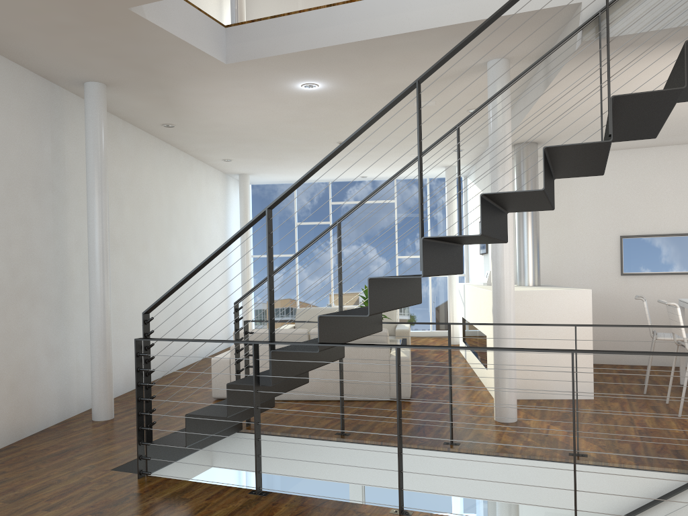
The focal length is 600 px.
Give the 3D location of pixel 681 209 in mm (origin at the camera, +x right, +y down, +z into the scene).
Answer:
(3339, -636, 5891)

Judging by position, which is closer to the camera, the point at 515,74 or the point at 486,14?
the point at 486,14

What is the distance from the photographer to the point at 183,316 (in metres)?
6.58

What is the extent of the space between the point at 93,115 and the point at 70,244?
0.95m

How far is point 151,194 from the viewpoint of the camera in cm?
583

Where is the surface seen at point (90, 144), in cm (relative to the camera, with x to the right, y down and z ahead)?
(-180, -91, 422)

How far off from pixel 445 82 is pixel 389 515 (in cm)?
315

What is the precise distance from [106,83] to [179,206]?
7.74ft

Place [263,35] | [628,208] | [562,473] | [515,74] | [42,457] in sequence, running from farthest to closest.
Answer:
[628,208] > [515,74] > [263,35] > [42,457] > [562,473]

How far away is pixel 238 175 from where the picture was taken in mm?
8339

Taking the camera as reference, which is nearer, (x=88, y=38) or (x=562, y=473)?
(x=562, y=473)

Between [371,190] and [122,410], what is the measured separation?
220 inches

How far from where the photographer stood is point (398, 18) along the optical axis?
3478mm

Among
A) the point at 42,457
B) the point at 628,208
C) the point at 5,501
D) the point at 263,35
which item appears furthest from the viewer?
the point at 628,208

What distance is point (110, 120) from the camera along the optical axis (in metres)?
5.04

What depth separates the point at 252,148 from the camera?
21.7ft

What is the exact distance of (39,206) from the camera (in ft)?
13.2

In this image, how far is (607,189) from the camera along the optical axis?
614cm

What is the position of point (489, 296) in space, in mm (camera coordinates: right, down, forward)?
(1169, 185, 4786)

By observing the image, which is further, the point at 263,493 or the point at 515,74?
the point at 515,74

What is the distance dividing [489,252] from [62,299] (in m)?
4.50

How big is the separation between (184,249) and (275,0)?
3453 mm

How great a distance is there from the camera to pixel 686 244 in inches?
235
